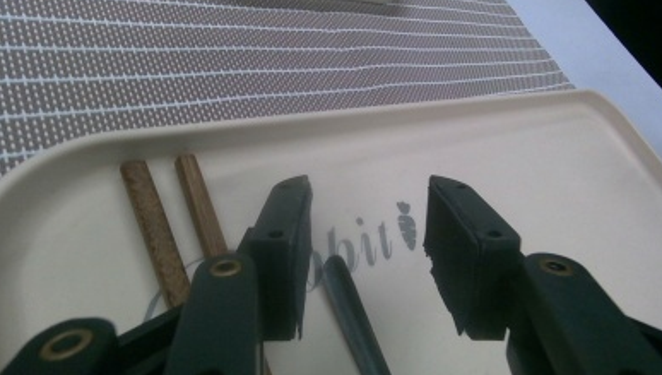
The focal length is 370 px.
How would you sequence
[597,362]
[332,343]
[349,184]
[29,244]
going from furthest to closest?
[349,184], [332,343], [29,244], [597,362]

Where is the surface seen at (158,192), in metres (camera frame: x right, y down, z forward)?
(-0.051, 0.001, 0.109)

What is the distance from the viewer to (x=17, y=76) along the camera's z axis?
111 mm

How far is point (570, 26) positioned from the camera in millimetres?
380

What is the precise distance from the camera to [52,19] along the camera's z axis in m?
0.124

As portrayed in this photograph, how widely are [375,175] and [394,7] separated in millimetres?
137

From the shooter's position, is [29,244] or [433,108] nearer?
[29,244]

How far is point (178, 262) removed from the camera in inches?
3.94

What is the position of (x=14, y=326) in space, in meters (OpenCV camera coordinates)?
(-0.068, 0.030, 0.080)

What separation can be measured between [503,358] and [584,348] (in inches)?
4.03

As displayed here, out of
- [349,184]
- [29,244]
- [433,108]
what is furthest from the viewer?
[433,108]

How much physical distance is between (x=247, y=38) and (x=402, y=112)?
0.249 feet

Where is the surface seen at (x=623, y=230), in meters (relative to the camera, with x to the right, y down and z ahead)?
(0.180, 0.026, 0.225)

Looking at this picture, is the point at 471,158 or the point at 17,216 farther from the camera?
the point at 471,158

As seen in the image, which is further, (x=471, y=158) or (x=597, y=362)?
(x=471, y=158)

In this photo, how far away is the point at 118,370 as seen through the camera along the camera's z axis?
56mm

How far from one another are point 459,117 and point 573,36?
0.892 ft

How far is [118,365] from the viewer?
5.6 cm

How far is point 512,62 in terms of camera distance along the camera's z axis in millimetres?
274

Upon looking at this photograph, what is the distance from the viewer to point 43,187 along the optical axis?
0.091m

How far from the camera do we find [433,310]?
134mm

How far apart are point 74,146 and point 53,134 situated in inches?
0.80

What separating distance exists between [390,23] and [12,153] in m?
0.194
